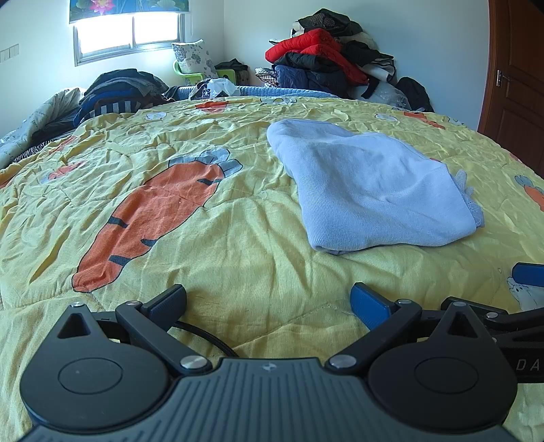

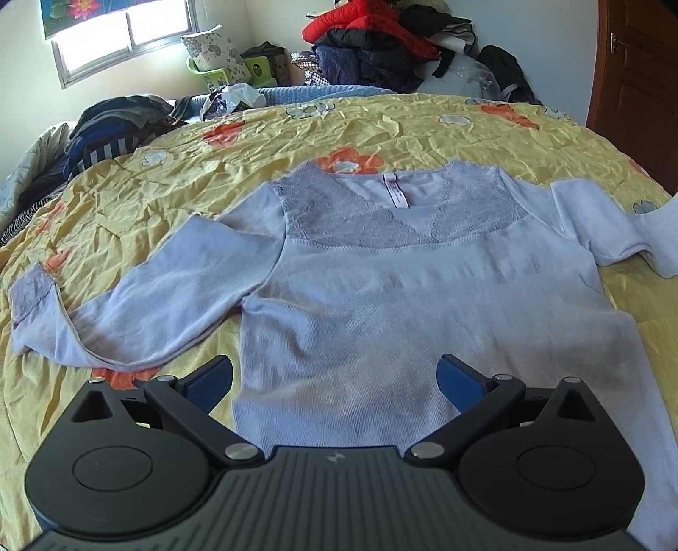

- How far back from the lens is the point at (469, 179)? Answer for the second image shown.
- 32.4 centimetres
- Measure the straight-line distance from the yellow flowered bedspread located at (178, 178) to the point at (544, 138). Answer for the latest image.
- 61.3 centimetres
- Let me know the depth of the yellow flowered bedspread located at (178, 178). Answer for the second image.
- 41.6 centimetres
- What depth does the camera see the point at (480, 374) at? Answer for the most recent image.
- 10.4 centimetres
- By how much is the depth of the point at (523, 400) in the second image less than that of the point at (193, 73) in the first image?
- 165.1 centimetres
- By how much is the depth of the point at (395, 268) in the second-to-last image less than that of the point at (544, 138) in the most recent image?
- 27.8 centimetres
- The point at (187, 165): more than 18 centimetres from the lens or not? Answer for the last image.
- Yes
